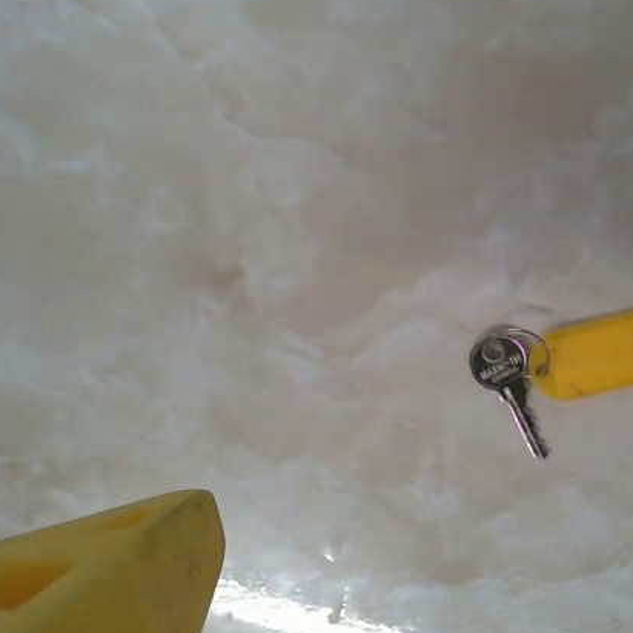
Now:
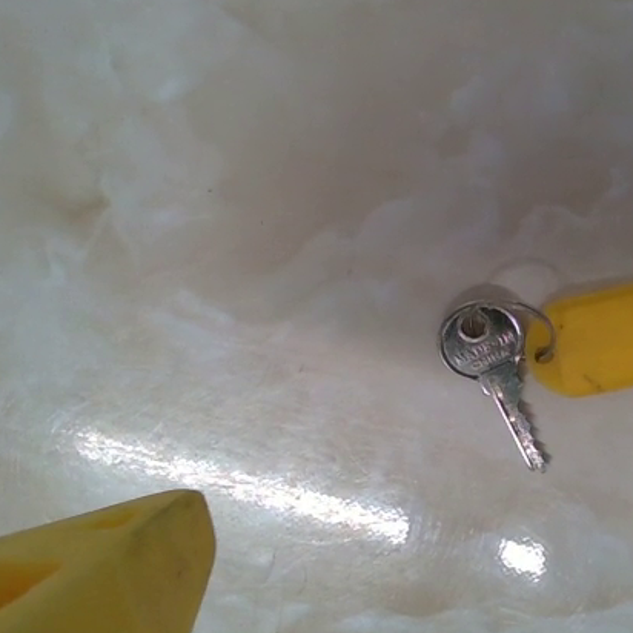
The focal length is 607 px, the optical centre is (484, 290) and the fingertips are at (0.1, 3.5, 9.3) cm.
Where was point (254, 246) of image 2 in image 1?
[341, 301]
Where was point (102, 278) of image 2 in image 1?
[234, 325]
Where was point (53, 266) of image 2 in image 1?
[200, 317]
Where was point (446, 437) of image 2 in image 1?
[474, 436]
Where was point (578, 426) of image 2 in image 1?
[568, 423]
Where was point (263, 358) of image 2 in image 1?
[343, 380]
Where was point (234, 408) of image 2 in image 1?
[321, 419]
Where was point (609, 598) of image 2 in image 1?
[599, 564]
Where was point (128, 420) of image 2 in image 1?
[243, 429]
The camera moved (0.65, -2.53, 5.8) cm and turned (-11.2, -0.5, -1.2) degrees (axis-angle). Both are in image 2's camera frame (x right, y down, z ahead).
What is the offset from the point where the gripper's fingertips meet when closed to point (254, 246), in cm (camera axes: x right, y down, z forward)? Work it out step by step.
Same point in image 1: (341, 301)
Lens distortion: small
Without the rotation = (341, 301) rotated by (11.2, 0.5, 1.2) degrees = (345, 178)
Shift in x = 345 - 254 = 91 px
Pixels from centre = 345 - 484 = -139 px
Depth = (focal length * move right - pixels from centre * move ahead) / shift = (607 * 0.65 - (-139) * 5.8) / 91 = (394.55 - (-806.2)) / 91 = 1200.75 / 91 = 13.2 cm
Right of the camera = (x - centre x) * depth / focal length = (254 - 484) * 13.2 / 607 = -5.0 cm
Down from the camera = (y - centre y) * depth / focal length = (246 - 290) * 13.2 / 607 = -1.0 cm
From the fingertips = (right, down, depth) - fingertips = (-5.0, -1.0, 13.2) - (0.1, 3.5, 9.3) = (-5.1, -4.5, 3.9) cm
Would the fingertips close on that exact spot? no
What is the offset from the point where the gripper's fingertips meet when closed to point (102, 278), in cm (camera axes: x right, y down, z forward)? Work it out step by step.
Same point in image 1: (234, 325)
Lens distortion: small
Without the rotation = (234, 325) rotated by (11.2, 0.5, 1.2) degrees = (239, 201)
Shift in x = 239 - 102 = 137 px
Pixels from centre = 239 - 484 = -245 px
Depth = (focal length * move right - pixels from centre * move ahead) / shift = (607 * 0.65 - (-245) * 5.8) / 137 = (394.55 - (-1421)) / 137 = 1815.55 / 137 = 13.3 cm
Right of the camera = (x - centre x) * depth / focal length = (102 - 484) * 13.3 / 607 = -8.4 cm
Down from the camera = (y - centre y) * depth / focal length = (278 - 290) * 13.3 / 607 = -0.3 cm
From the fingertips = (right, down, depth) - fingertips = (-8.4, -0.3, 13.3) - (0.1, 3.5, 9.3) = (-8.5, -3.8, 4.0) cm
Would the fingertips close on that exact spot? no
